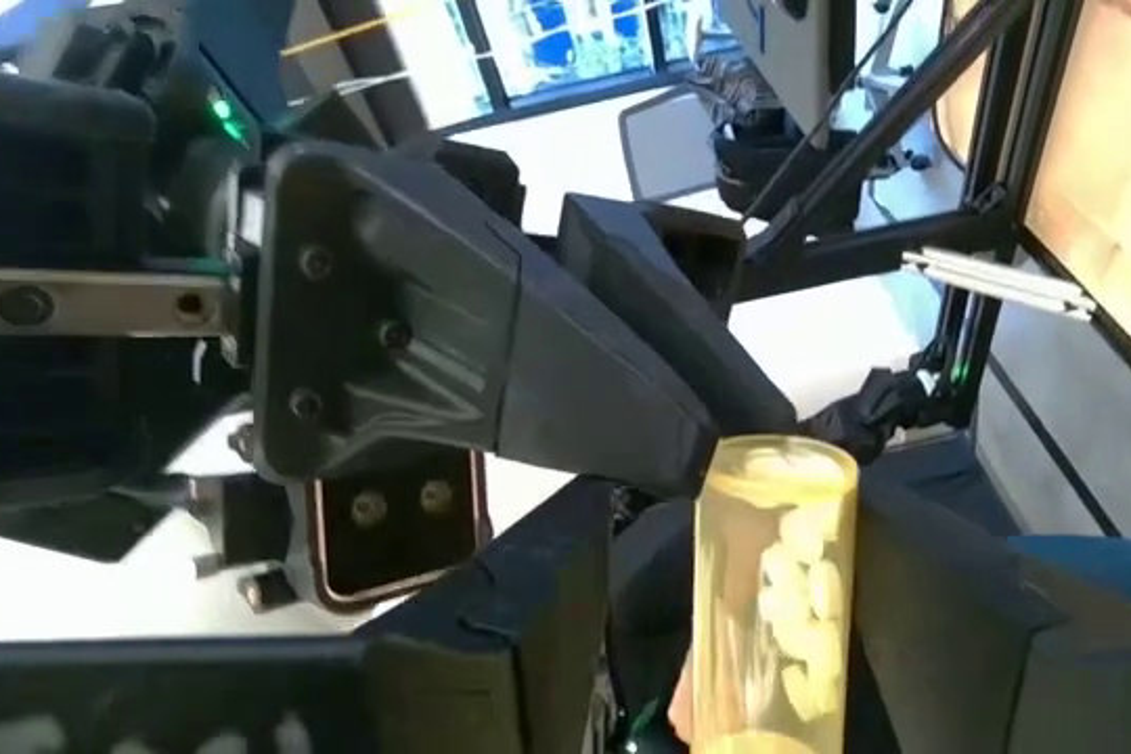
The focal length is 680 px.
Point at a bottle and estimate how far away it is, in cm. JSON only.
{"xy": [780, 587], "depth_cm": 9.4}
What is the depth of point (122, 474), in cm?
13.0
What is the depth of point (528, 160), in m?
3.224
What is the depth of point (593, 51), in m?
3.275
